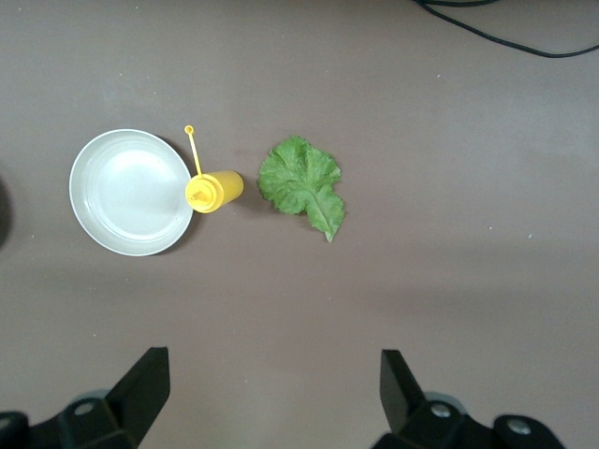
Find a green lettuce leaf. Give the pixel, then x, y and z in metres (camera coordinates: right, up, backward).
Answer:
(302, 182), at (0.001, 0.067, -0.561)

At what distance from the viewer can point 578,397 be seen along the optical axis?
0.621m

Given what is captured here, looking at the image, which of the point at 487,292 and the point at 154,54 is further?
the point at 487,292

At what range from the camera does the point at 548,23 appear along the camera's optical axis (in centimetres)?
52.2

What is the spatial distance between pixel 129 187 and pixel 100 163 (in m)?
0.057

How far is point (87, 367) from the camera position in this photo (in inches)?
25.43

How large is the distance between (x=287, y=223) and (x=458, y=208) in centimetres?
27.2

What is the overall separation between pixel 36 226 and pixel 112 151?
0.194 m

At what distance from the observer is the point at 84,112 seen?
56.7 centimetres

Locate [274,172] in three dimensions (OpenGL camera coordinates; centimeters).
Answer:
(-4.2, 8.3, -56.4)

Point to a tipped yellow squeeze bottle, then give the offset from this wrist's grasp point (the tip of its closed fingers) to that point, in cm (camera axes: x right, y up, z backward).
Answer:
(215, 191), offset (-9.1, 10.1, -26.6)

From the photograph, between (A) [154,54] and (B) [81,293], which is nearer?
(A) [154,54]

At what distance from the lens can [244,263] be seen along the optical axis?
601 mm

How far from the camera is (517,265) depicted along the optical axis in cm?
58.5

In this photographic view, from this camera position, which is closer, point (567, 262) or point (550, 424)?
point (567, 262)

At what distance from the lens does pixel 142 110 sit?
563 mm

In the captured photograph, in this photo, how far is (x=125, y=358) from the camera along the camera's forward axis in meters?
0.640

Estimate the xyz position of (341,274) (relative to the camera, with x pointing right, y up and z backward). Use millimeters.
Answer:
(65, -80, -599)

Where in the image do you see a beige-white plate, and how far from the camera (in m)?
(131,193), 0.581 m

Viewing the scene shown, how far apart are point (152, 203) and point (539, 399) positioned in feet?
2.427
